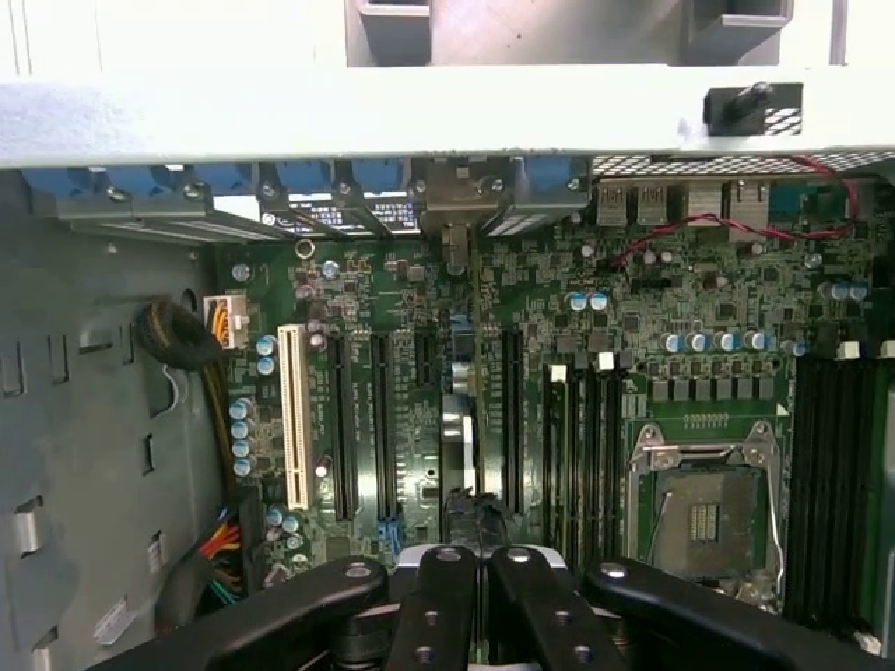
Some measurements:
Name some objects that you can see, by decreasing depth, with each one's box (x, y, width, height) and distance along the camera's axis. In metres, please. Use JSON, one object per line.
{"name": "black memory slot", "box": [597, 375, 14, 184], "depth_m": 0.269}
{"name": "black memory slot", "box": [561, 369, 21, 201], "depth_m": 0.268}
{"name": "green motherboard", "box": [217, 211, 674, 398], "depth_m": 0.267}
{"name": "black memory slot", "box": [580, 368, 21, 198], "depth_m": 0.265}
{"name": "black memory slot", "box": [541, 366, 14, 181], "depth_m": 0.263}
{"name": "black memory slot", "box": [327, 334, 31, 187], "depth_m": 0.263}
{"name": "black memory slot", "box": [603, 373, 21, 185], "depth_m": 0.262}
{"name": "black memory slot", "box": [414, 329, 27, 58], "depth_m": 0.256}
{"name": "black memory slot", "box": [369, 334, 30, 185], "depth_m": 0.256}
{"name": "black memory slot", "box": [501, 330, 23, 184], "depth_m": 0.256}
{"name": "white PCI slot", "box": [277, 324, 35, 186], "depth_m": 0.247}
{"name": "black memory slot", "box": [550, 380, 19, 176], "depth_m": 0.242}
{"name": "red wire", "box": [610, 157, 249, 110], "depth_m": 0.241}
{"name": "black cable bundle", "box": [136, 298, 100, 197], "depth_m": 0.197}

